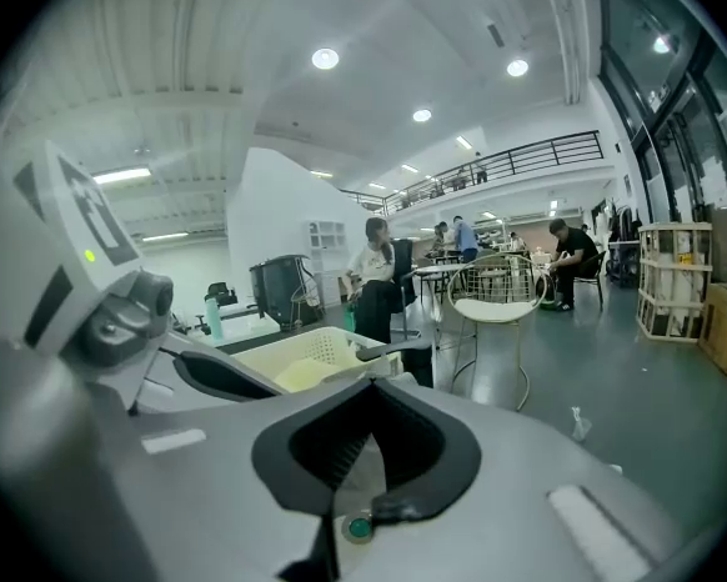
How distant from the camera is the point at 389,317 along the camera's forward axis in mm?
1353

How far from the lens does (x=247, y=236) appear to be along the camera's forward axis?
9.368ft

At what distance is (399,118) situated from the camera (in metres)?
4.51

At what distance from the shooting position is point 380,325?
1.29 m

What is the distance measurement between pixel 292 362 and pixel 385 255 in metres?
1.24

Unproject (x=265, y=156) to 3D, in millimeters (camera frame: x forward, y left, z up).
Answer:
(3315, 2144, 2870)

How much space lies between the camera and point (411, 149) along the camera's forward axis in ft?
18.40

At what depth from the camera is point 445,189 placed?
5768mm

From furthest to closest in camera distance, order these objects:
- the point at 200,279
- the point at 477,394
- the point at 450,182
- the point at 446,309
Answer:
1. the point at 450,182
2. the point at 200,279
3. the point at 446,309
4. the point at 477,394

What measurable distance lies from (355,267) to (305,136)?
21.502 ft

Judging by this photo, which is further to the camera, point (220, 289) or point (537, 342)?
point (220, 289)

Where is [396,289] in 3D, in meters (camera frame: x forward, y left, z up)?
(1.390, -0.247, 0.014)

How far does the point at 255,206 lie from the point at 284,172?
3.580 ft

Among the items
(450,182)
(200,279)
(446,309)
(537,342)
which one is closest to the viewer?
(537,342)

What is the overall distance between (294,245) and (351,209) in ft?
6.29

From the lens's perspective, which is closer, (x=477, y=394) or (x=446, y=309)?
(x=477, y=394)

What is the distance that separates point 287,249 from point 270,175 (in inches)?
65.27

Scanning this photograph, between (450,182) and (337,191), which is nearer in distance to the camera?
(337,191)

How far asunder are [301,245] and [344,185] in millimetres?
5242

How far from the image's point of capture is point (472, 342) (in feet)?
4.76

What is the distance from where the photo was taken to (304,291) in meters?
2.74

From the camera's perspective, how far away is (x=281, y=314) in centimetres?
258.2

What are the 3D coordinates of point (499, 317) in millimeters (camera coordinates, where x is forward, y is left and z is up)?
(766, -636, -130)
